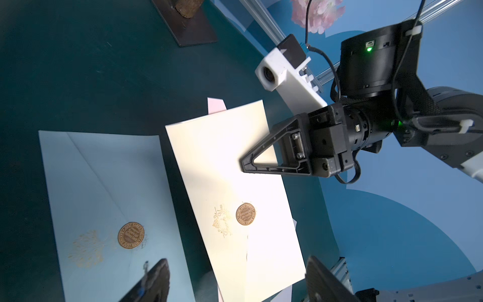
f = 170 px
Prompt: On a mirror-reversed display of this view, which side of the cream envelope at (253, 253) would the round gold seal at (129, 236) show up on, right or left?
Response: right

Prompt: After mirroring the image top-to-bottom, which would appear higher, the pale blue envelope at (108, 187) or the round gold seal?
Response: the round gold seal

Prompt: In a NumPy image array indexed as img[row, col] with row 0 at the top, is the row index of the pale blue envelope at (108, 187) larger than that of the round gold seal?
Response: no

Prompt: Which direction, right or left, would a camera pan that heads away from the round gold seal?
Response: right

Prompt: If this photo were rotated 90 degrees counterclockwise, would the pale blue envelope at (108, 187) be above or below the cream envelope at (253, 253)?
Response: below

